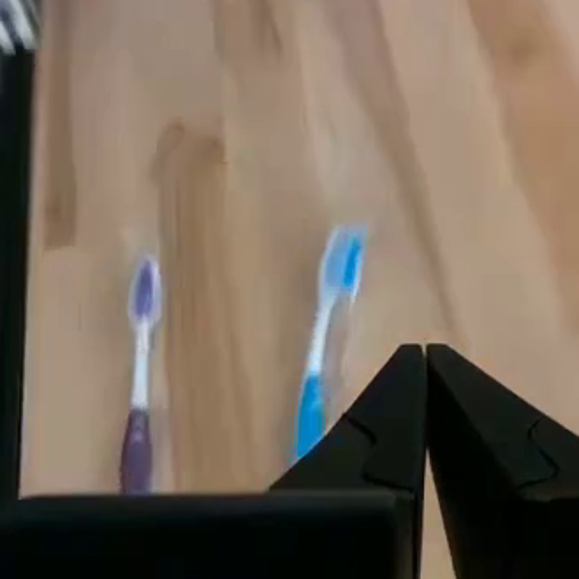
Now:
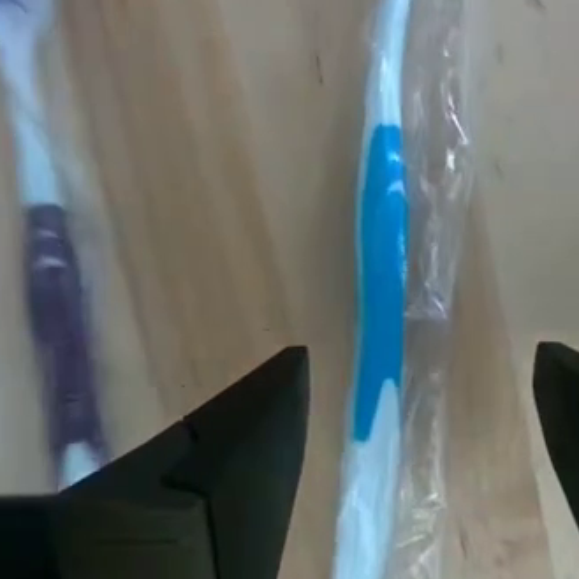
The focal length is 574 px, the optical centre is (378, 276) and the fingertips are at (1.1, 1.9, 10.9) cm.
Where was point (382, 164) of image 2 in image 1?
[310, 393]
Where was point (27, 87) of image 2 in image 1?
[143, 352]
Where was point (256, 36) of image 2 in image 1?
[256, 335]
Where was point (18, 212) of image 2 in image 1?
[125, 410]
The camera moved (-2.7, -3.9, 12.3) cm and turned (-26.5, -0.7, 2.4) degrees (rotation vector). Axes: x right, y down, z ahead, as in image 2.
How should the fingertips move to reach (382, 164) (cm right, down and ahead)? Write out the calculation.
In image 1: (310, 393)
Lens distortion: small
Corrected for the turn = (310, 393) rotated by (26.5, 0.7, -2.4) degrees = (316, 125)
Disparity in x = 316 - 382 = -66 px
Pixels from centre = 316 - 378 = -62 px
Depth = (focal length * move right - pixels from centre * move ahead) / disparity = (574 * (-2.7) - (-62) * 12.3) / (-66) = (-1549.8 - (-762.6)) / (-66) = -787.2 / (-66) = 11.9 cm
Right of the camera = (x - centre x) * depth / focal length = (382 - 378) * 11.9 / 574 = 0.1 cm
Down from the camera = (y - centre y) * depth / focal length = (164 - 276) * 11.9 / 574 = -2.3 cm
Offset = (right, down, depth) - fingertips = (0.1, -2.3, 11.9) - (1.1, 1.9, 10.9) = (-1.0, -4.2, 1.0) cm
Between the fingers? no
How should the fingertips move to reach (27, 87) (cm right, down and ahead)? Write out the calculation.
In image 1: (143, 352)
Lens distortion: small
Corrected for the turn = (143, 352) rotated by (26.5, 0.7, -2.4) degrees = (139, 90)
Disparity in x = 139 - 27 = 112 px
Pixels from centre = 139 - 378 = -239 px
Depth = (focal length * move right - pixels from centre * move ahead) / disparity = (574 * (-2.7) - (-239) * 12.3) / 112 = (-1549.8 - (-2939.7)) / 112 = 1389.9 / 112 = 12.4 cm
Right of the camera = (x - centre x) * depth / focal length = (27 - 378) * 12.4 / 574 = -7.6 cm
Down from the camera = (y - centre y) * depth / focal length = (87 - 276) * 12.4 / 574 = -4.1 cm
Offset = (right, down, depth) - fingertips = (-7.6, -4.1, 12.4) - (1.1, 1.9, 10.9) = (-8.7, -6.0, 1.5) cm
Between the fingers? no
